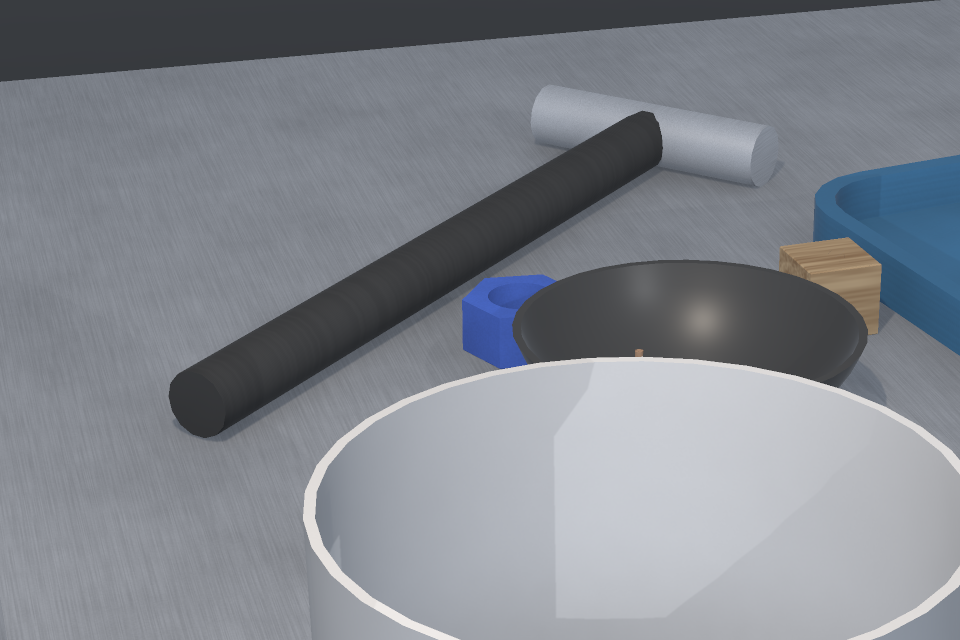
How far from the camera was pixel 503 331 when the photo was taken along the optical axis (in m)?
0.935

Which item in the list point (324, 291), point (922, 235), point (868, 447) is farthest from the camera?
point (922, 235)

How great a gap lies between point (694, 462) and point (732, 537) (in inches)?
0.98

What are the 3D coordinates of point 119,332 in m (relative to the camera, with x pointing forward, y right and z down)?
(0.976, -0.137, 0.005)

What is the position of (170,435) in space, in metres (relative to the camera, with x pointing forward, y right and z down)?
(0.894, -0.108, 0.040)

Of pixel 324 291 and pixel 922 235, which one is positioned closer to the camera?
pixel 324 291

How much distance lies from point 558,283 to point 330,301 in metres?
0.084

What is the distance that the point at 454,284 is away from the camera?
994mm

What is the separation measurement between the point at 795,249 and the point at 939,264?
3.24 inches

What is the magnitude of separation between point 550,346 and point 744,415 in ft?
0.649

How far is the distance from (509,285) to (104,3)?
2.718m

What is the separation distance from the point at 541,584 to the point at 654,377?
7.1 cm

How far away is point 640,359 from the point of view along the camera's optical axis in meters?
0.719

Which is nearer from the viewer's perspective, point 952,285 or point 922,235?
point 952,285

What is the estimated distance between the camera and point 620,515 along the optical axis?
2.414 feet

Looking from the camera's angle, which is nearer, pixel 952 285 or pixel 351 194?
pixel 952 285

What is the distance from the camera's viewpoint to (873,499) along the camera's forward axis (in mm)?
697

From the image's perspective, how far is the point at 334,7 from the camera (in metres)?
3.562

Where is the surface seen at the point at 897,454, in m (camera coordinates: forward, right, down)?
(0.684, 0.111, 0.036)

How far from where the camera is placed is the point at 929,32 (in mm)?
1312

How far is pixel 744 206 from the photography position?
109.0 cm

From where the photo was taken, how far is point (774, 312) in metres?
0.927

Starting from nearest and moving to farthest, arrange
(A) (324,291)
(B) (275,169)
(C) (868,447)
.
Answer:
(C) (868,447) < (A) (324,291) < (B) (275,169)
